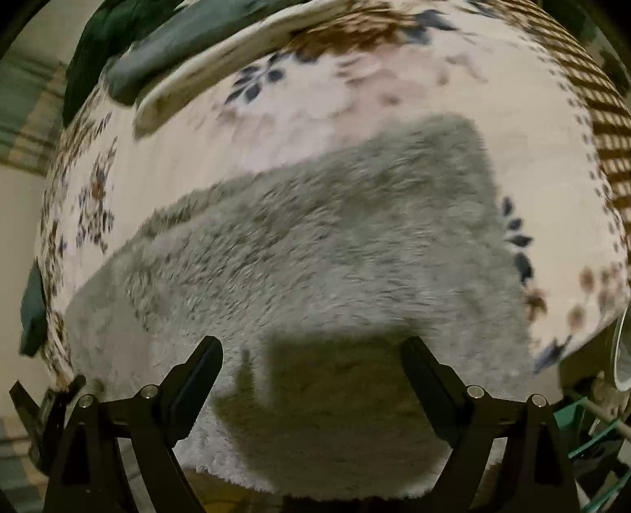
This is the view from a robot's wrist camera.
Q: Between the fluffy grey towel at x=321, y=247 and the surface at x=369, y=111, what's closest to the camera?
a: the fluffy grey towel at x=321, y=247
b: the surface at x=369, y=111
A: a
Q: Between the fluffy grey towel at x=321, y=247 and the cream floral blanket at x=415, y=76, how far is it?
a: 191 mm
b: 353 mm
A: a
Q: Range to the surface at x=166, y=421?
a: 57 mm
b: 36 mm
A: a
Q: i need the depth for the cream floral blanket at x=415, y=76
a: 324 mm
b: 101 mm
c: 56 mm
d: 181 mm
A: d
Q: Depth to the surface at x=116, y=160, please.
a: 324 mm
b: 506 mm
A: a
